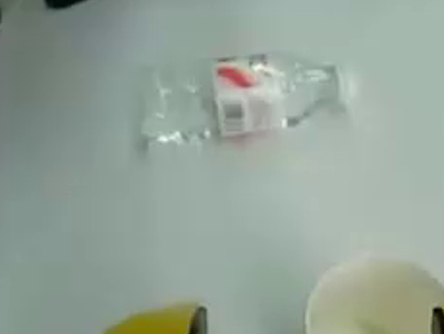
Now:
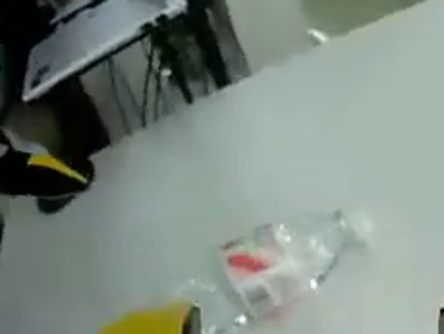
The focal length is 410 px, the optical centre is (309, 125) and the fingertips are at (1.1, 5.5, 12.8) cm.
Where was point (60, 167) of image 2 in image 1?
out of view
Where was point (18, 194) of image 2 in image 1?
out of view
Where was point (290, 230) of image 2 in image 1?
[281, 68]
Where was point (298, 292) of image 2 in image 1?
[268, 125]
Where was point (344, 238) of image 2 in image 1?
[324, 95]
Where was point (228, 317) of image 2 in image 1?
[198, 126]
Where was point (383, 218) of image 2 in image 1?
[367, 92]
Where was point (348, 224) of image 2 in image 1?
[335, 82]
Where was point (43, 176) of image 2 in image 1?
out of view
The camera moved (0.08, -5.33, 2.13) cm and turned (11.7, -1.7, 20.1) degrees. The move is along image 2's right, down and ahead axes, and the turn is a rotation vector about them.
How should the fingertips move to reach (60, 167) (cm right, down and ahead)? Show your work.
Same point in image 1: out of view, so can't triangulate
Estimated depth ≈ 25.0 cm
Right of the camera ≈ -17.6 cm
Down from the camera ≈ 3.0 cm
From the fingertips = (right, down, depth) − fingertips = (-17.6, 3.0, 25.0) − (1.1, 5.5, 12.8) = (-18.7, -2.5, 12.2) cm
Would the fingertips close on that exact spot? no
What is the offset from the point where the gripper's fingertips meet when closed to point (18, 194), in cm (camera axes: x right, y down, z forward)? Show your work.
Same point in image 1: out of view, so can't triangulate
Estimated depth ≈ 23.2 cm
Right of the camera ≈ -20.6 cm
Down from the camera ≈ 4.9 cm
From the fingertips = (right, down, depth) − fingertips = (-20.6, 4.9, 23.2) − (1.1, 5.5, 12.8) = (-21.7, -0.6, 10.4) cm
Would the fingertips close on that exact spot? no
